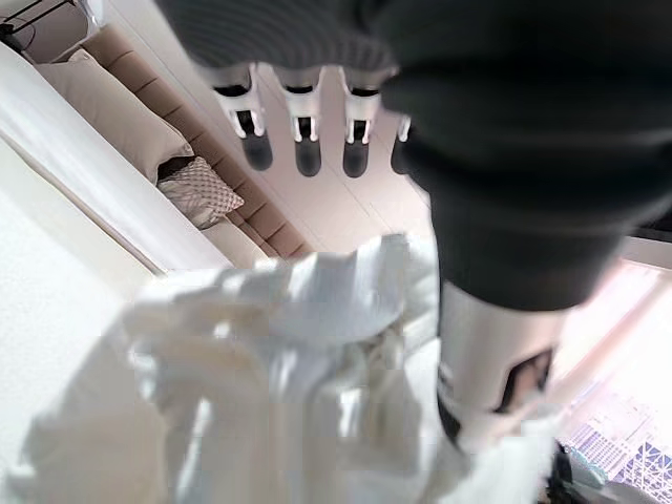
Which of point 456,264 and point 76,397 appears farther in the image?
point 76,397

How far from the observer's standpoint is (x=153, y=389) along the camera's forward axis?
6.65 inches

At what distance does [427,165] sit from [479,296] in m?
0.034

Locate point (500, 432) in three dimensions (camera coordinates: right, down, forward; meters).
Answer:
(0.045, 0.046, 0.093)

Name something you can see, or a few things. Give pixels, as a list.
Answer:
- cloth (273, 378)

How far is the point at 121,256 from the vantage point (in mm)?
856

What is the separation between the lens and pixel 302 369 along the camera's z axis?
160mm

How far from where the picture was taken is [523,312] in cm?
7.3

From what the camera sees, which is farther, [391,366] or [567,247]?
[391,366]

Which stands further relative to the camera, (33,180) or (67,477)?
(33,180)

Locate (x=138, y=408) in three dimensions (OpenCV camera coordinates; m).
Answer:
(-0.089, 0.060, 0.144)

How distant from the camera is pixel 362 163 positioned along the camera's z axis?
17.0cm

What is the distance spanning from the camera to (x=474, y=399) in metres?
0.091

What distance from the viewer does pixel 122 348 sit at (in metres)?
0.178

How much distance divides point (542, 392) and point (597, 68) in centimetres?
7.3

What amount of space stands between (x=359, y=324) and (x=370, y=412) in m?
0.040

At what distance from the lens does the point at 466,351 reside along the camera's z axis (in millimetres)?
87

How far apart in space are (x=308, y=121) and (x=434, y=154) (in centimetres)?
10.4
